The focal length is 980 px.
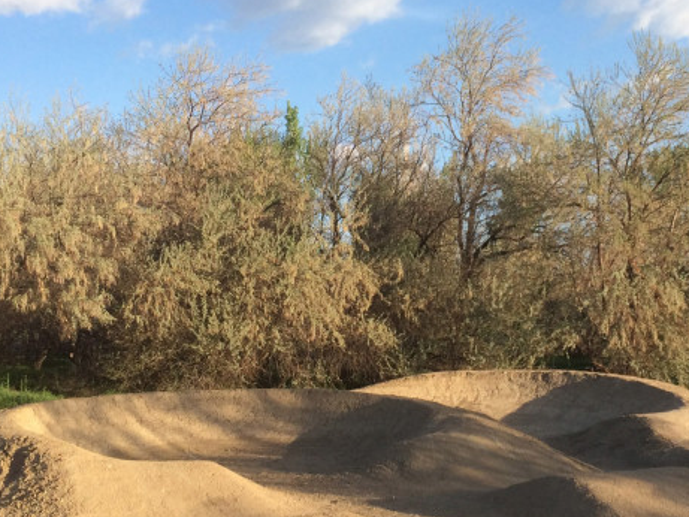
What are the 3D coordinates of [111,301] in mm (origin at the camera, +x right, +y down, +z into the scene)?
(-5199, 969, 22892)

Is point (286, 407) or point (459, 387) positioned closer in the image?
point (286, 407)

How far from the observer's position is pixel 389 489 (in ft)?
43.8

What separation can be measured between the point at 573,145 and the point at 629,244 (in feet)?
10.6

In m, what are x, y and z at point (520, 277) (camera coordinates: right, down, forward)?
(4.82, 0.51, 26.29)

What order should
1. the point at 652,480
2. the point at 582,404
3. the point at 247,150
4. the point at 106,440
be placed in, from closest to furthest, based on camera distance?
1. the point at 652,480
2. the point at 106,440
3. the point at 582,404
4. the point at 247,150

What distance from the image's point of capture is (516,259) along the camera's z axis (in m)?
26.7

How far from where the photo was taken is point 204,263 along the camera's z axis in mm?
22609

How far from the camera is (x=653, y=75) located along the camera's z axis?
1019 inches

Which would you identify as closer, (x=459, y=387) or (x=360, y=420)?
(x=360, y=420)

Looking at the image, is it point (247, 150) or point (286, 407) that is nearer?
point (286, 407)

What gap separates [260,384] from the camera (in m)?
24.2

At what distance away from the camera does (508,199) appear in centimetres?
2655

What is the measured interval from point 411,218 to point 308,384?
18.9 feet

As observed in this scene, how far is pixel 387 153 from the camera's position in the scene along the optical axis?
27.2 meters

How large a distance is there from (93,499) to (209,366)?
12.6m

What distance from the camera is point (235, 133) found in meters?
25.3

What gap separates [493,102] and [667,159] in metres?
4.96

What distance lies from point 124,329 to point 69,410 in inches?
240

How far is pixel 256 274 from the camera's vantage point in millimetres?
22803

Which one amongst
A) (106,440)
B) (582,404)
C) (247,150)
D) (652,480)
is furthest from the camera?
(247,150)

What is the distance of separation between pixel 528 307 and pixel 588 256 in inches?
86.8

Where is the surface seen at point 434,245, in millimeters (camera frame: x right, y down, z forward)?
(2535, -353, 27208)
